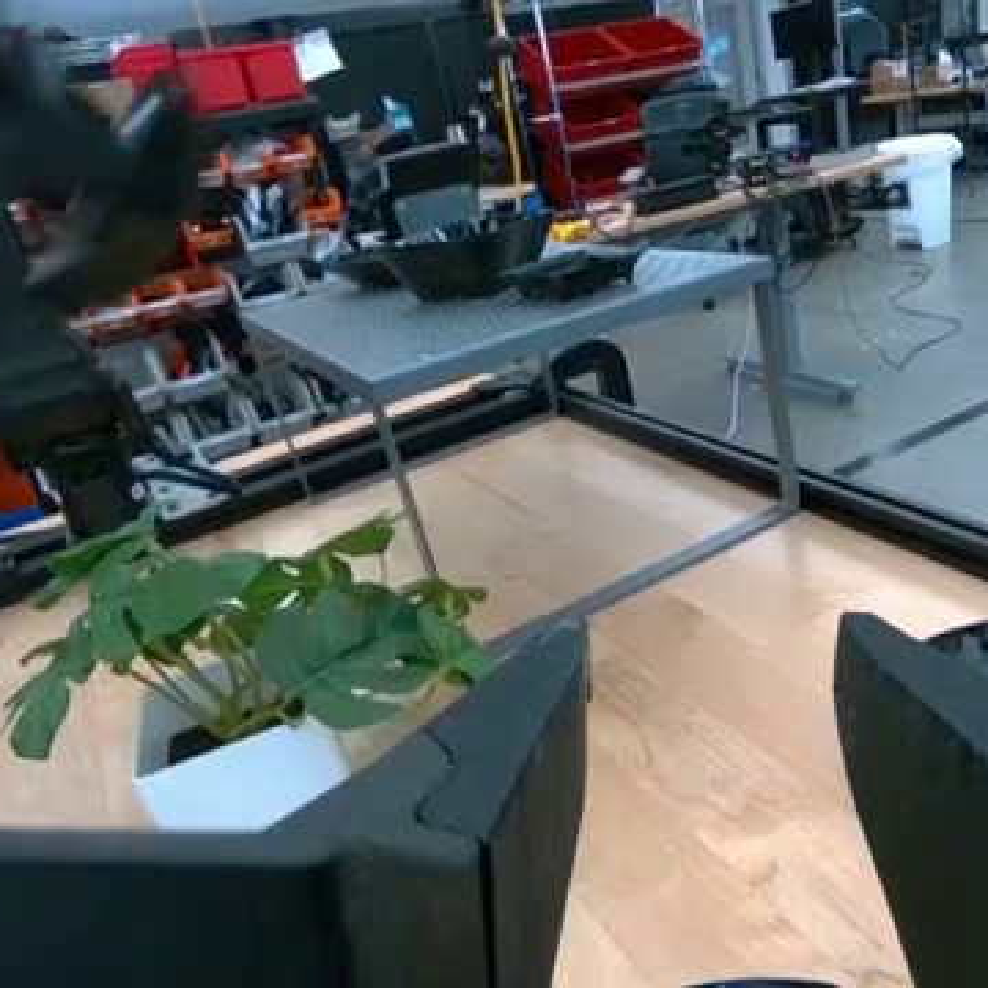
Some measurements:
Prompt: Are my fingertips within 150 millimetres of the green plant near (330, 643)?
[a] Yes
[b] No
Response: [b]

Prompt: The white pot near (240, 786), left of the hand or right of it?
[a] left
[b] right
Response: [a]

Prompt: From where this photo was taken, how far away is the white pot near (240, 786)?
[a] 325 millimetres
[b] 57 millimetres
[c] 101 millimetres
[d] 182 millimetres
Response: [a]

